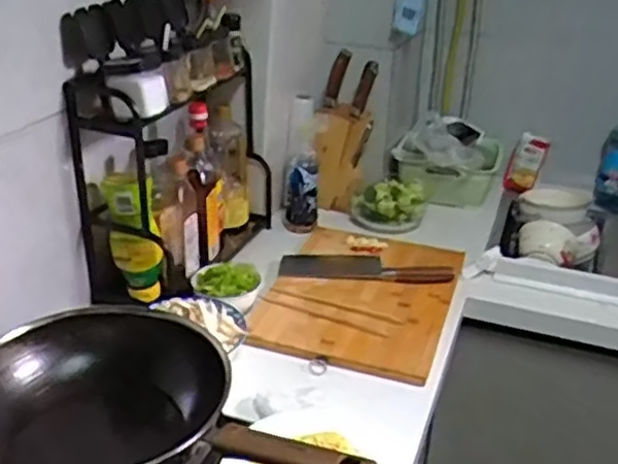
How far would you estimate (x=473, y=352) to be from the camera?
1.359 metres

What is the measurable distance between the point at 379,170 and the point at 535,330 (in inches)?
18.37

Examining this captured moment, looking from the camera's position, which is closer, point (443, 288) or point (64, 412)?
point (64, 412)

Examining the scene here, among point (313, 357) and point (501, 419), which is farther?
point (501, 419)

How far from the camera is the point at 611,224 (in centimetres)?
149.2

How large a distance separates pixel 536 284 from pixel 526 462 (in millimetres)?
422

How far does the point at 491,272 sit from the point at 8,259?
2.676 ft

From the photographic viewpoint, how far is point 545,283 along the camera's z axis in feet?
4.233

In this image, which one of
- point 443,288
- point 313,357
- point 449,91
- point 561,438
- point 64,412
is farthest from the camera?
point 449,91

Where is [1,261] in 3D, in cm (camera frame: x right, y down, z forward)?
(-41.9, 4.0, 97.5)

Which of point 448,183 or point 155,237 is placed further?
point 448,183

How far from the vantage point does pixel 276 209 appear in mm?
1451

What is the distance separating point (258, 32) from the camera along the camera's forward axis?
4.131 feet

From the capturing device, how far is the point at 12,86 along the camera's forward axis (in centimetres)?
94.7

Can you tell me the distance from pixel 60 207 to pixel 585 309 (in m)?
0.887

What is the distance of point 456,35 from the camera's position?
1.589 m

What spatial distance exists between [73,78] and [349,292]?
571 millimetres

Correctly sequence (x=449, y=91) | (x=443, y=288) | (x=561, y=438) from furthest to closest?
(x=449, y=91) > (x=561, y=438) > (x=443, y=288)

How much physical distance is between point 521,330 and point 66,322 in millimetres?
775

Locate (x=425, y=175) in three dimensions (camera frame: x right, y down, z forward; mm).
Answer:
(248, -119, 1522)

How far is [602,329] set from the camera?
1.216 meters

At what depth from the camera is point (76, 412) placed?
0.871m

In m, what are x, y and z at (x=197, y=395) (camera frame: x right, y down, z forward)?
(-0.137, 0.200, 0.878)
